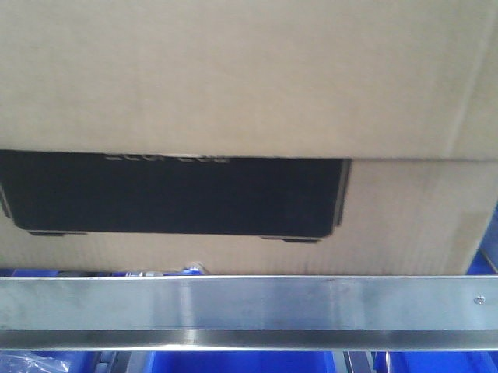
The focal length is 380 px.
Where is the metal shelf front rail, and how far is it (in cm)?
(131, 309), 33.1 cm
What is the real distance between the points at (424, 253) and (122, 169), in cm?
23.7
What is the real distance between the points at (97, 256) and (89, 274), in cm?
2.2
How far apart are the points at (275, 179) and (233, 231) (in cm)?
5.5
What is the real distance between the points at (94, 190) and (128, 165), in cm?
3.6
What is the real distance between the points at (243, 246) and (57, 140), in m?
0.15
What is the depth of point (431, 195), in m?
0.27
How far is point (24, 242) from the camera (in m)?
0.30
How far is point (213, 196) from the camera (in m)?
0.28
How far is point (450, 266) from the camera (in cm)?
30.6
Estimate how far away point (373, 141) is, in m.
0.24
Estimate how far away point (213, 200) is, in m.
0.28
